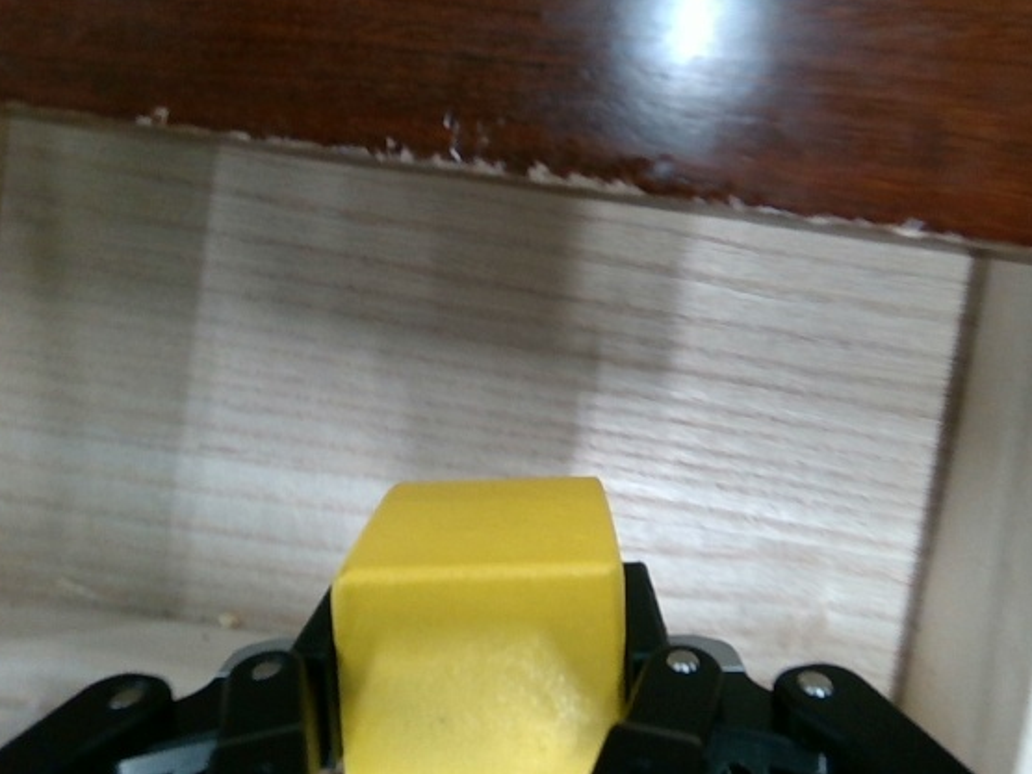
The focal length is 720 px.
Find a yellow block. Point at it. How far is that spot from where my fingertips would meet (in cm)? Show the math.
Where the fingertips would meet: at (493, 596), depth ≈ 16.4 cm
Yellow block: at (476, 600), depth ≈ 12.2 cm
Forward = object depth - fingertip depth = 12.2 - 16.4 = -4.2 cm
Right of the fingertips ≈ 0.0 cm
Down from the fingertips ≈ -1.5 cm
Straight-line distance = √(forward² + right² + down²) = √((-4.2)² + 0.0² + (-1.5)²) = 4.5 cm
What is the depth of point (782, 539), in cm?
22.1
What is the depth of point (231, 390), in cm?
22.0
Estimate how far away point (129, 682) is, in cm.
10.7
